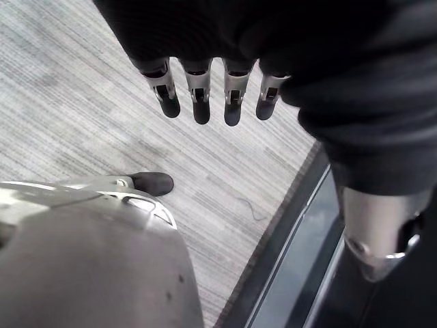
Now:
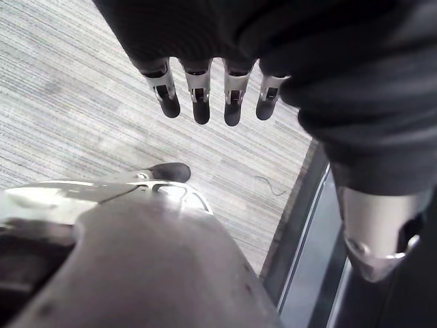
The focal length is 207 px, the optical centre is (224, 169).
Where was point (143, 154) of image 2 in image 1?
[129, 159]
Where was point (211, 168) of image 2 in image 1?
[195, 183]
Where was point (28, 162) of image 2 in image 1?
[8, 150]
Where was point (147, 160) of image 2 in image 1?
[132, 166]
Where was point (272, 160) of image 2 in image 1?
[257, 185]
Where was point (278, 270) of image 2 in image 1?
[246, 298]
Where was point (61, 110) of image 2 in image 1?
[54, 103]
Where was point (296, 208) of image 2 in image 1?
[274, 236]
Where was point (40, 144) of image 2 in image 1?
[25, 133]
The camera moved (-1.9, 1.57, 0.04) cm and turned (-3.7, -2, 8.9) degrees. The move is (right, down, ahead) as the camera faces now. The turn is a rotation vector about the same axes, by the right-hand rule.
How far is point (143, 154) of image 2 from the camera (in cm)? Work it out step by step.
Match in image 1: (129, 159)
Lens distortion: small
Without the rotation = (129, 159) rotated by (3.7, 2, -8.9) degrees = (136, 160)
Disparity in x = 136 - 143 = -7 px, too small to triangulate
Depth by eye ≈ 53.5 cm
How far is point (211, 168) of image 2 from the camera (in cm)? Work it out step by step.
Match in image 1: (195, 183)
Lens distortion: small
Without the rotation = (195, 183) rotated by (3.7, 2, -8.9) degrees = (204, 173)
Disparity in x = 204 - 211 = -7 px, too small to triangulate
Depth by eye ≈ 58.1 cm
